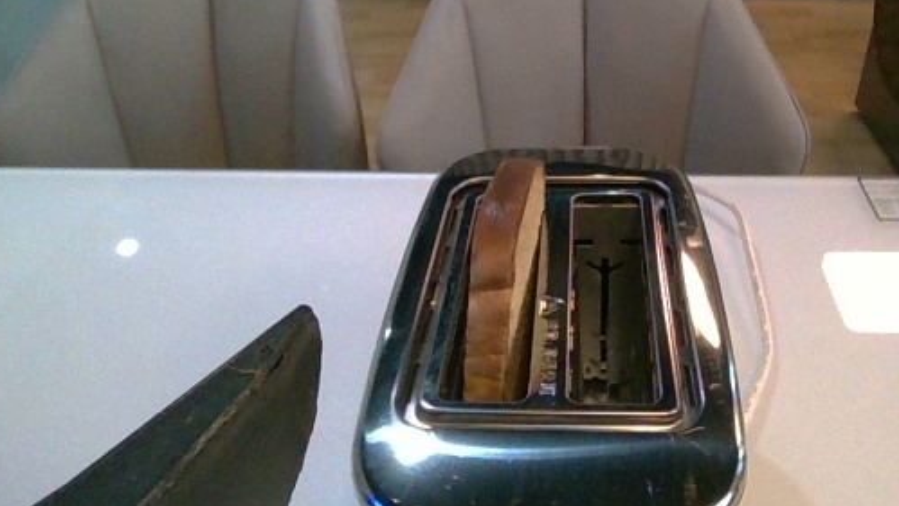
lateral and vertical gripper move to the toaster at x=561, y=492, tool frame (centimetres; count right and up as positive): (-0.6, -15.4)
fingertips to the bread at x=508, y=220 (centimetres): 21.3
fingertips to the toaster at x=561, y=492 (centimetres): 17.6
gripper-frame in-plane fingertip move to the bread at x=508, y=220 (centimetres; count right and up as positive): (-2.8, -10.3)
